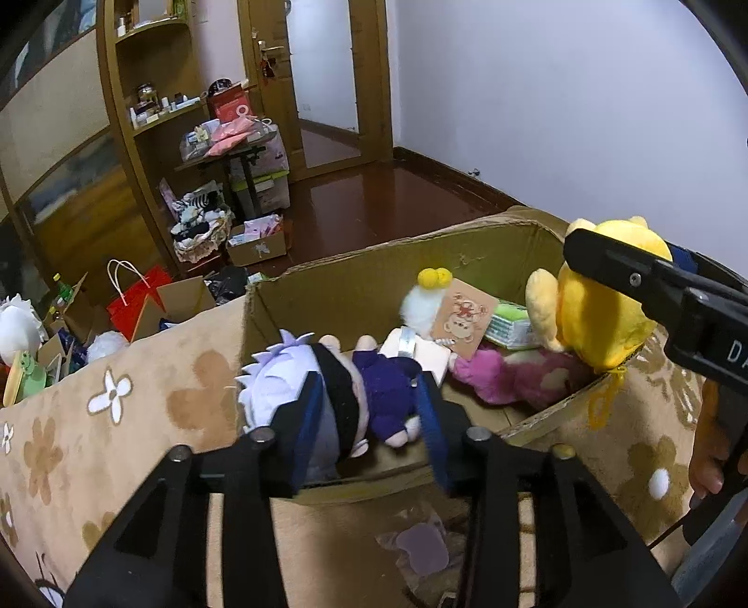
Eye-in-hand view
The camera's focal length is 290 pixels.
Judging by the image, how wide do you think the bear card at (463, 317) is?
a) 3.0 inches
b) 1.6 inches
b)
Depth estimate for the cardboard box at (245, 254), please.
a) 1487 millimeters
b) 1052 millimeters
b)
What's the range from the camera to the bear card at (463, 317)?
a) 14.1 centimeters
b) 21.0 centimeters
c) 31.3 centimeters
b)
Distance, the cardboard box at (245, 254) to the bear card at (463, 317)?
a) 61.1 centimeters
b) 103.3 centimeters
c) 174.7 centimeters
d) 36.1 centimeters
b)
